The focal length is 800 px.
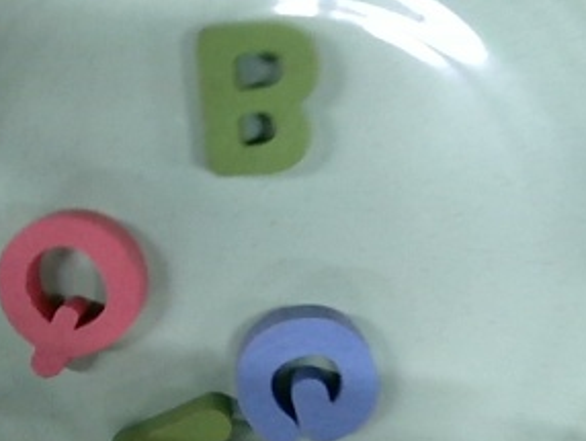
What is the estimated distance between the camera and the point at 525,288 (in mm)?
178

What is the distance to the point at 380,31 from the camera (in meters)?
0.16

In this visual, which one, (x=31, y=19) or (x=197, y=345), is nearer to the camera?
(x=31, y=19)

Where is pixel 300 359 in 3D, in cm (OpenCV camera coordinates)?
(0.1, 3.1, 18.0)

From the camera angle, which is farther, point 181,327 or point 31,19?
point 181,327

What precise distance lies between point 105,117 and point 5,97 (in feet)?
0.07

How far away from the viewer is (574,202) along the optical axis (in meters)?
0.17

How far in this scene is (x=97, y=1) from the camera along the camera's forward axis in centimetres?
16.0

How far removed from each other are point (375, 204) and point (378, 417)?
5.0cm

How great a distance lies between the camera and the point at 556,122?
0.550 ft

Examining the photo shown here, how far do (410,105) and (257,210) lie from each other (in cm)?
3.9

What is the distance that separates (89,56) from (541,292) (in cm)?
11.0

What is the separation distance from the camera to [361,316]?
18.0 cm

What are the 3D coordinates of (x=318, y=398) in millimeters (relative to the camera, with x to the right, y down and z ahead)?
(5, 39, 178)

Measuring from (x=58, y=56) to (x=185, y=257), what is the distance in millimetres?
52

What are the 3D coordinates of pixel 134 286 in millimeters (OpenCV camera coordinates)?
(-35, 14, 172)

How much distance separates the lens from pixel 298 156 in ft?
0.55

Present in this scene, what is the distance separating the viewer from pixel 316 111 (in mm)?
168

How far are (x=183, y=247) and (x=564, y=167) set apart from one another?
0.08 m

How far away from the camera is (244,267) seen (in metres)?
0.18
